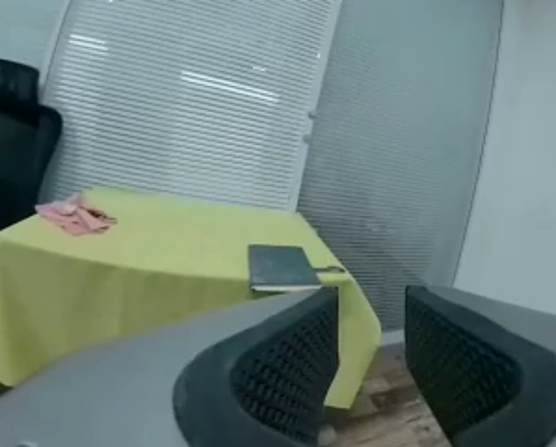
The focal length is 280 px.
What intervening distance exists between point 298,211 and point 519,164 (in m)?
1.287

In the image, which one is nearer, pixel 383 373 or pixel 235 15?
pixel 235 15

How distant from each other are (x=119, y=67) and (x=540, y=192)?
2040 mm

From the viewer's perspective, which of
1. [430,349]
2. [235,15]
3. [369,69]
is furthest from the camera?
[369,69]

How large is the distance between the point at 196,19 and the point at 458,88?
1303 millimetres

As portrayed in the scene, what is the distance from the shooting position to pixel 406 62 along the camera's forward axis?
1.068m

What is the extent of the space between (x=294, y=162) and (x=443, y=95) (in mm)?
850

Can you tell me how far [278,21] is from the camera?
3.134 ft

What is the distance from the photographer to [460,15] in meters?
1.004

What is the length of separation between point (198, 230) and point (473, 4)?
1.767 metres

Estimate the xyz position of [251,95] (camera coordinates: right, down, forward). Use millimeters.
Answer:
(-121, -481, 1038)

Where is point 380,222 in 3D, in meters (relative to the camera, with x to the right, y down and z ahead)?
(0.480, 0.008, 1.297)

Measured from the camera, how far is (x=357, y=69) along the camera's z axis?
3.474 ft

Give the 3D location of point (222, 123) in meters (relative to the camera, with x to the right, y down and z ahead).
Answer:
(-0.225, -0.366, 1.056)

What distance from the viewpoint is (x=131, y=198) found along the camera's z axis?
0.969 metres

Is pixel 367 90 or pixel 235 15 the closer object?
pixel 235 15

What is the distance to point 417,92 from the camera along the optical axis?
112.0 cm

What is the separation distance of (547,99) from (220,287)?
181.3 cm

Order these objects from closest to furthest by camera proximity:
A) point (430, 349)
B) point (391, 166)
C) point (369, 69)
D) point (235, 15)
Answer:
1. point (430, 349)
2. point (235, 15)
3. point (369, 69)
4. point (391, 166)

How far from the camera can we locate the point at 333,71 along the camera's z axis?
3.450 ft

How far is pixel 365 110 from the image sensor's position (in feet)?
3.681

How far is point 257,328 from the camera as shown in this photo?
85mm
